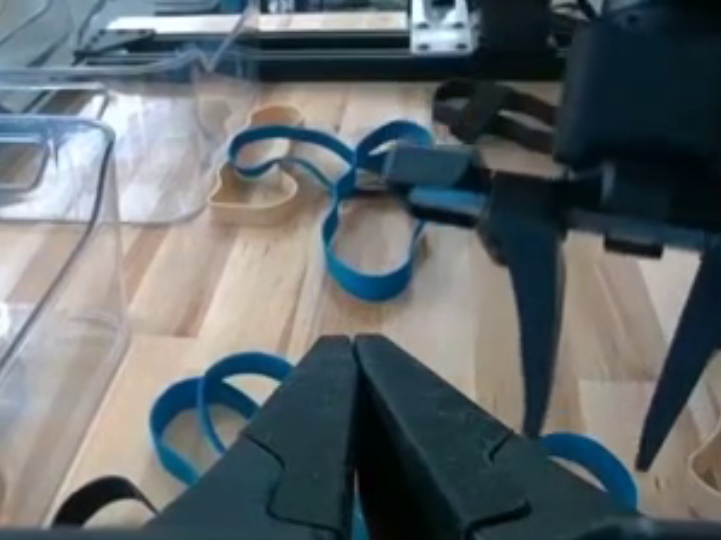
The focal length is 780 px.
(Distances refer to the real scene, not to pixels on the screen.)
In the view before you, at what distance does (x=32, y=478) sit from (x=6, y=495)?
0.012 m

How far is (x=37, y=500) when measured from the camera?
0.989 feet

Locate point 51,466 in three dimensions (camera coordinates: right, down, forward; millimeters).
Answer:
(-128, 81, 315)

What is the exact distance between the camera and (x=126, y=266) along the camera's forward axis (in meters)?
0.436

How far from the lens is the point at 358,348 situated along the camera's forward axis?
0.334 feet

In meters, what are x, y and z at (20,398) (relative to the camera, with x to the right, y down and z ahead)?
(-0.156, 0.059, 0.347)

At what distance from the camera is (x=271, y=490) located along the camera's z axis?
0.208 feet

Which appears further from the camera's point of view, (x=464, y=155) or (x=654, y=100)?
(x=464, y=155)

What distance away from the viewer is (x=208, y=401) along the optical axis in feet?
1.096

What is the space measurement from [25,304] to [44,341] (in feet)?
0.123

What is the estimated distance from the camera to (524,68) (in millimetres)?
629

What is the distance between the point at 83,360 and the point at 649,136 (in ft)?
0.880

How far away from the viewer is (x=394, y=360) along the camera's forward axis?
0.097 m

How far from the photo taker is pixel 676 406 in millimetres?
268

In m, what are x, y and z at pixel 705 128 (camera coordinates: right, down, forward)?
(0.099, -0.041, 0.234)

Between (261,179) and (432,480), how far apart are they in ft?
1.455

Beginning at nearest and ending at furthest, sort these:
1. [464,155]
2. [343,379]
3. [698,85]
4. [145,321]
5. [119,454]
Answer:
[343,379]
[698,85]
[464,155]
[119,454]
[145,321]

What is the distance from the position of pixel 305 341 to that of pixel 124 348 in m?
0.089

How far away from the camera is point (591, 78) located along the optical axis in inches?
9.57

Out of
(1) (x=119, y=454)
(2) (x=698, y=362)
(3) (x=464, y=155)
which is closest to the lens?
(2) (x=698, y=362)

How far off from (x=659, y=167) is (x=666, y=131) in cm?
1.5

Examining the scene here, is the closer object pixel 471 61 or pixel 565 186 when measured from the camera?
pixel 565 186

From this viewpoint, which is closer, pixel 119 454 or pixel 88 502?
pixel 88 502
